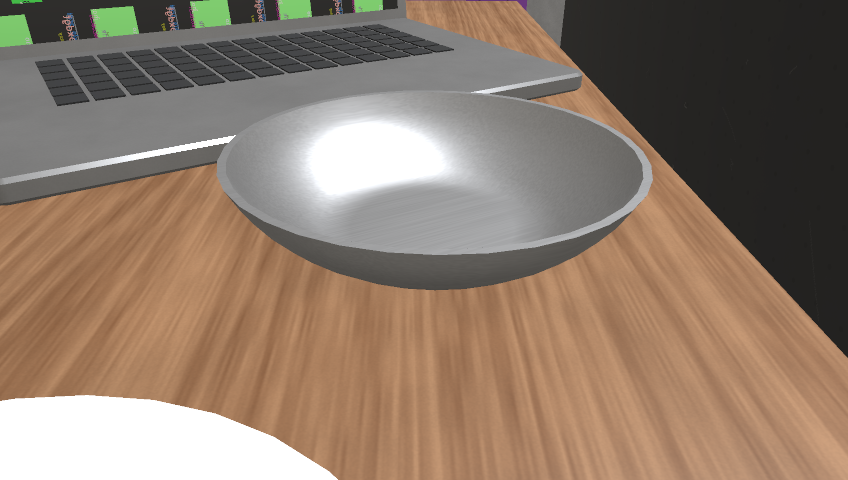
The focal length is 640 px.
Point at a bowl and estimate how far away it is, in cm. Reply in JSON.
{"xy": [434, 185], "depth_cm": 27.8}
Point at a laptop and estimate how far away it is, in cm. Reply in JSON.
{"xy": [210, 78], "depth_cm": 39.3}
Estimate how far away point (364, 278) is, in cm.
18.7
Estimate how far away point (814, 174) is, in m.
0.297
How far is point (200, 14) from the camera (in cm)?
48.9
